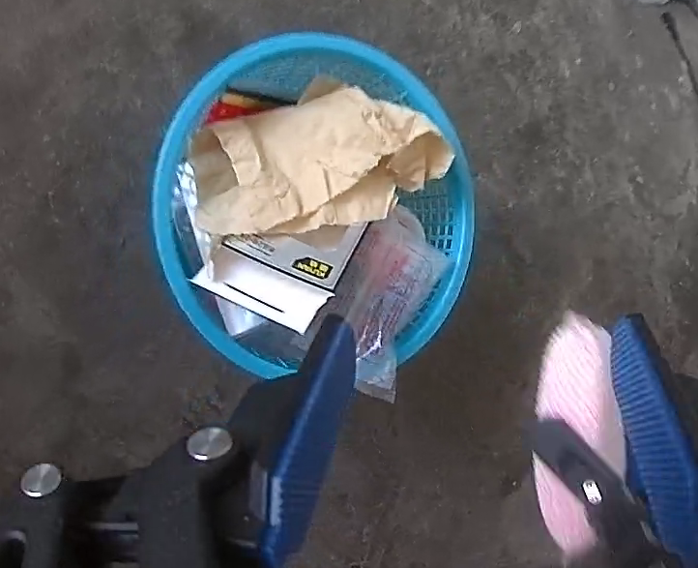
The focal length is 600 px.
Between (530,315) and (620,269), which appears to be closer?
(530,315)

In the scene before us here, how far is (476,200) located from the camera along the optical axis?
0.752m

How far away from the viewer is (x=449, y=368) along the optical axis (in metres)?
0.741

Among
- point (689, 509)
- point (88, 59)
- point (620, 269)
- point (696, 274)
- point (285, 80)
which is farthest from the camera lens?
point (696, 274)

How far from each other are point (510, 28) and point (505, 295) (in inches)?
15.03

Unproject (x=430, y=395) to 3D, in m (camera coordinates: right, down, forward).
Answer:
(0.097, 0.139, 0.729)

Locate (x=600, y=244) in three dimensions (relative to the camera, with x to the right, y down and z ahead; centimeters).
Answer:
(39.1, -5.6, 87.1)

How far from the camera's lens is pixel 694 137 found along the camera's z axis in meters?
1.010

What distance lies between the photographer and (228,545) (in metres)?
0.076

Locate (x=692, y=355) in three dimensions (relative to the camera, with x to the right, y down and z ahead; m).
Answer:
(0.653, 0.160, 1.015)

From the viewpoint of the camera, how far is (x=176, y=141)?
381mm

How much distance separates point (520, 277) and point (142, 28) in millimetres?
570

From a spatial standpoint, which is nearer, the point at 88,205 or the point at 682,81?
the point at 88,205

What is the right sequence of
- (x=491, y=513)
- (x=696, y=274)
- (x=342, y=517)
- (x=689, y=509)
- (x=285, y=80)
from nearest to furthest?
(x=689, y=509)
(x=285, y=80)
(x=342, y=517)
(x=491, y=513)
(x=696, y=274)

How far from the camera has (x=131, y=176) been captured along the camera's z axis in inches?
21.92

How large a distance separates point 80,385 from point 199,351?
0.427 ft

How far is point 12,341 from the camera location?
19.96 inches

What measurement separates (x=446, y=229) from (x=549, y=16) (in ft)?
1.794

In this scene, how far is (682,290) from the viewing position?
3.240 ft

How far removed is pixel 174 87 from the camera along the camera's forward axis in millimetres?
570

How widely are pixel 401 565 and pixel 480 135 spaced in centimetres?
57.7

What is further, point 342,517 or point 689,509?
point 342,517

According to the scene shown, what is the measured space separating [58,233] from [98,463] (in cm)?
22.4
